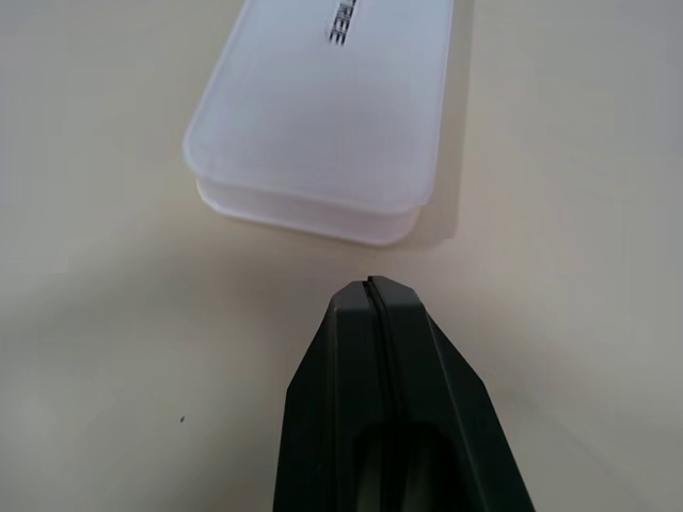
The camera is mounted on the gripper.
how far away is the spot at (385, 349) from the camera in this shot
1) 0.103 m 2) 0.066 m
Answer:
2)
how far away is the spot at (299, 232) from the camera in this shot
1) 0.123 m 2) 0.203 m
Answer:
1)
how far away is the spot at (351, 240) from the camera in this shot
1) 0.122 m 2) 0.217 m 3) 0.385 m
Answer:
1)
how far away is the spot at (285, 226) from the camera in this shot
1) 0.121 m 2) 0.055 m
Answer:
1)
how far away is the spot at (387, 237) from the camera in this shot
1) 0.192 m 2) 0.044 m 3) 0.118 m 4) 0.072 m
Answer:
3)
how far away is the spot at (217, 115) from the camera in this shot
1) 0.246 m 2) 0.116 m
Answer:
2)
